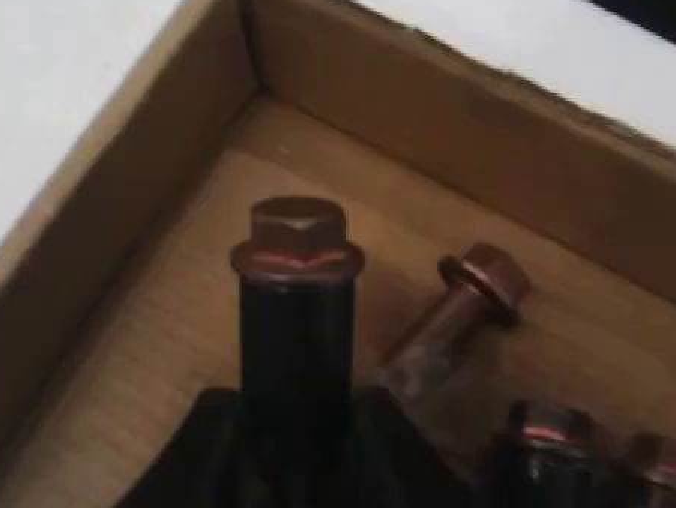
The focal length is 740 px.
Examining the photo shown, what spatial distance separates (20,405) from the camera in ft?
0.508

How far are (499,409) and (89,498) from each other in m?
0.089

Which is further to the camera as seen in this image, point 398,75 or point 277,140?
point 277,140

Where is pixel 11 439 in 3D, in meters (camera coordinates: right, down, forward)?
(-0.070, 0.039, 0.155)

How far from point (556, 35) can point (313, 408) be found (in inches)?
5.22

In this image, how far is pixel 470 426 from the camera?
0.534 ft

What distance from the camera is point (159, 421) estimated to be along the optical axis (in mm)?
159

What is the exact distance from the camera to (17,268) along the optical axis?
13.2 cm

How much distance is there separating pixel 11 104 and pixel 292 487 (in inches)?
4.76

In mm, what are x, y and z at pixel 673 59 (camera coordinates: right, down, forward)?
(88, -51, 200)

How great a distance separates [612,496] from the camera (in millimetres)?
152

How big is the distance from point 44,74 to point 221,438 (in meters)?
0.123

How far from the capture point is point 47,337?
0.153m

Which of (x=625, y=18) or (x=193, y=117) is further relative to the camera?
(x=625, y=18)

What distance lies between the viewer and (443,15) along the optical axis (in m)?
0.196

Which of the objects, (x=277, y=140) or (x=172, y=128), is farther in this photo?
(x=277, y=140)

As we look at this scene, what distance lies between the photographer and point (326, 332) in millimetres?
110

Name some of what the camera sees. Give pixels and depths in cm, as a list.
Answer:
- box floor [113, 406]: 15.9 cm
